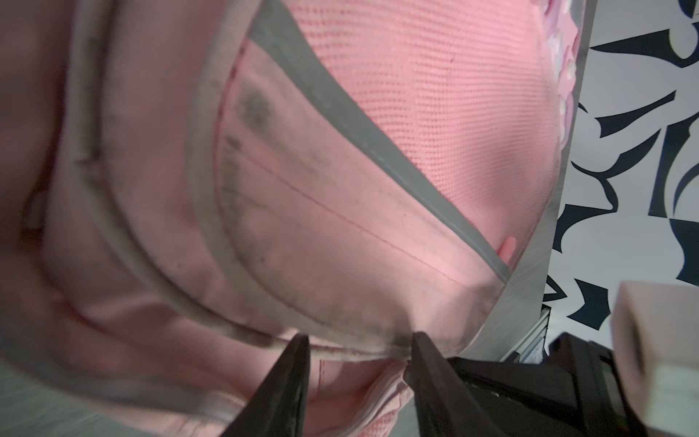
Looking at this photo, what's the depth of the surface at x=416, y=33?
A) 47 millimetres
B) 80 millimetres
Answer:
B
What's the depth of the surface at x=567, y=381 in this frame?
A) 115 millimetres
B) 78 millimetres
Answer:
A
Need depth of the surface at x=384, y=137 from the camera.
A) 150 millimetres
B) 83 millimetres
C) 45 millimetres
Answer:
B
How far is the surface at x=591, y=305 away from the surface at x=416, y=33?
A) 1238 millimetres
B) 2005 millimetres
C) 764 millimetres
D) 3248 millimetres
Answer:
C
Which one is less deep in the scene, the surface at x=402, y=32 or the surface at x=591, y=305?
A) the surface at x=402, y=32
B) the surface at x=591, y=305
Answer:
A
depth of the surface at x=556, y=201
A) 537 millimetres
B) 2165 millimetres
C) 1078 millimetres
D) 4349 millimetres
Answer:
A
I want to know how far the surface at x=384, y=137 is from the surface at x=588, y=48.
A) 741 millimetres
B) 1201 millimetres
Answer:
A
